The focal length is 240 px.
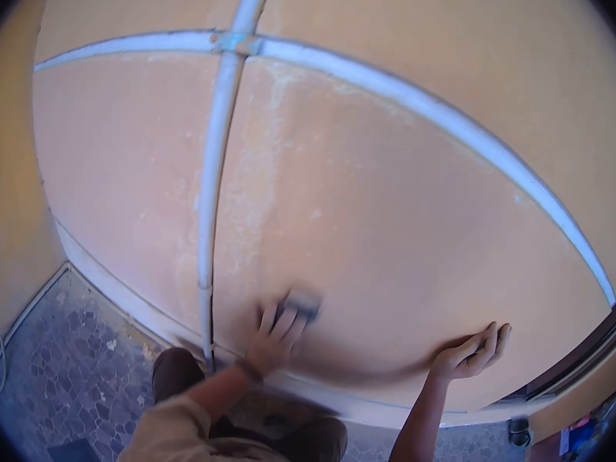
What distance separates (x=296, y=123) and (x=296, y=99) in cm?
2.1

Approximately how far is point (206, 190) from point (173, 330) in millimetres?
537

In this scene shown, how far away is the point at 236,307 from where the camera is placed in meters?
0.36

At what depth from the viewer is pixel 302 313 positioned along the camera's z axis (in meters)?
0.30

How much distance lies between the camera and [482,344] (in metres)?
0.25

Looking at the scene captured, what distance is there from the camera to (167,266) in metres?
0.36

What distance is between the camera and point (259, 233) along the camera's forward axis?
261 millimetres

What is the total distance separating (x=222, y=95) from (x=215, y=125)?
0.03m

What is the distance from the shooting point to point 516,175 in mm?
152

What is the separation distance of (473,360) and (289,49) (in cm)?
44.3

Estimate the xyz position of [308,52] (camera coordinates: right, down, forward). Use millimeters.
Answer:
(1, -148, 156)

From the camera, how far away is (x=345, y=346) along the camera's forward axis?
33.2cm

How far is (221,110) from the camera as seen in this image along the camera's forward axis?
18.1 cm

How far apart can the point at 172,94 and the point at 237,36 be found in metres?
0.10

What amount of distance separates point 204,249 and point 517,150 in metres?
0.37

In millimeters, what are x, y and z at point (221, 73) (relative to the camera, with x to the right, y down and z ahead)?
(-74, -136, 161)

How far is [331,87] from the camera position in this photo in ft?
0.53

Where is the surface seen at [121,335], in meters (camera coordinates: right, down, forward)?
(-0.689, 0.391, 0.607)
